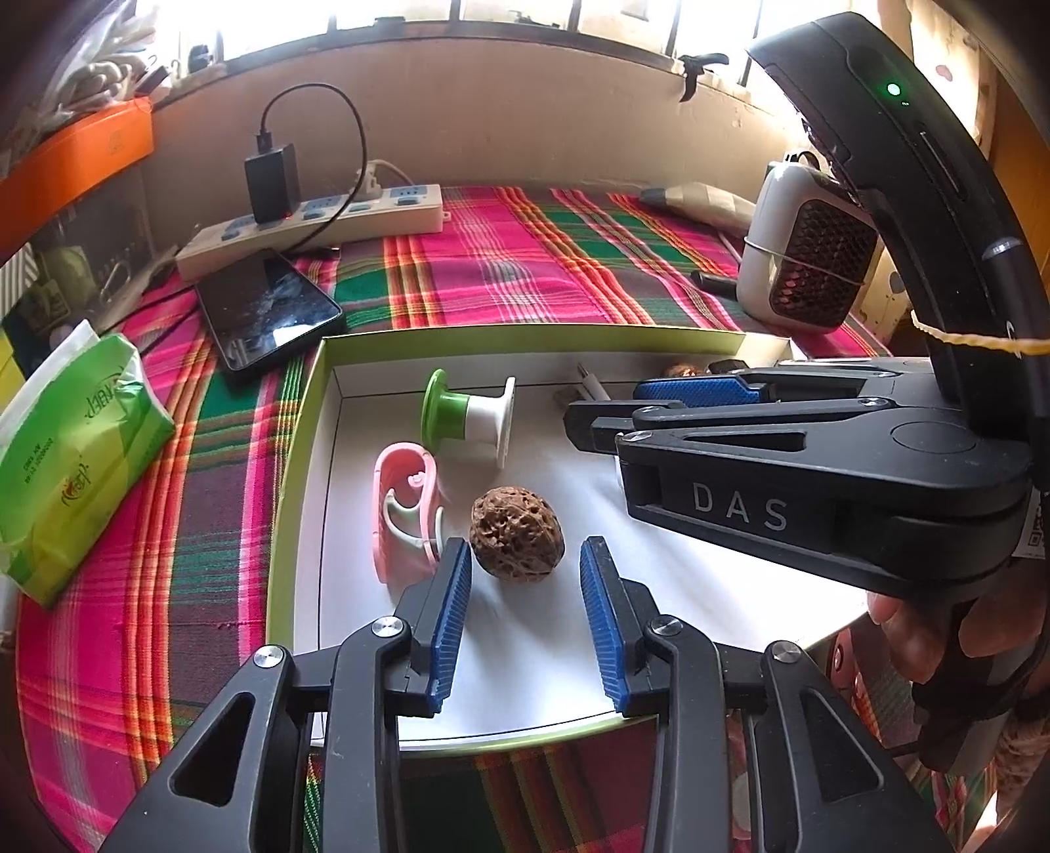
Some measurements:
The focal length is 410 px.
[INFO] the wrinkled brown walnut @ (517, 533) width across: 2.8cm
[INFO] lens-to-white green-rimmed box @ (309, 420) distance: 12.8cm
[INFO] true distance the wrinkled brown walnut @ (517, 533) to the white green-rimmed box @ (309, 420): 8.2cm
